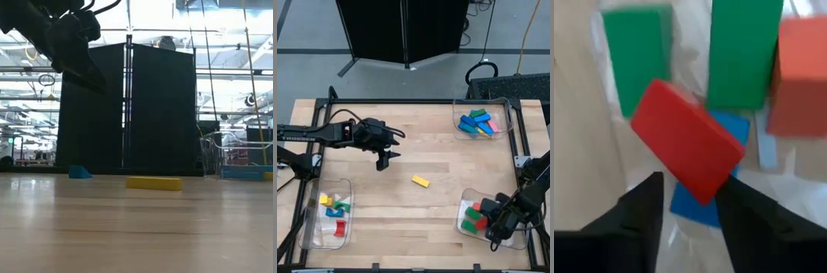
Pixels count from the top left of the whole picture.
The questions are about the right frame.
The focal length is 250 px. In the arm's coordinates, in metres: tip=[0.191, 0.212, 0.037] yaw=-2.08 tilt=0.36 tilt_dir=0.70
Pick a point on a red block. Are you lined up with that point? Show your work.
Red block: at (686, 152)
Where the gripper would land: (693, 179)
Offset right in the image ≈ -0.001 m
Offset up in the image ≈ 0.016 m
Image right, in the arm's axes = (cos(yaw), sin(yaw)) = (cos(-2.08), sin(-2.08)) = (-0.487, -0.873)
Image up, in the arm's axes = (-sin(yaw), cos(yaw)) = (0.873, -0.487)
Move = offset right * image right + offset up * image up = -0.001 * (-0.487, -0.873) + 0.016 * (0.873, -0.487) = (0.014, -0.007) m
New position = tip + move = (0.191, 0.212) + (0.014, -0.007) = (0.205, 0.205) m
Length of the move = sqrt(0.014^2 + (-0.007)^2) = 0.016 m
Lined up (within 0.02 m)? 0.016 < 0.02, so yes
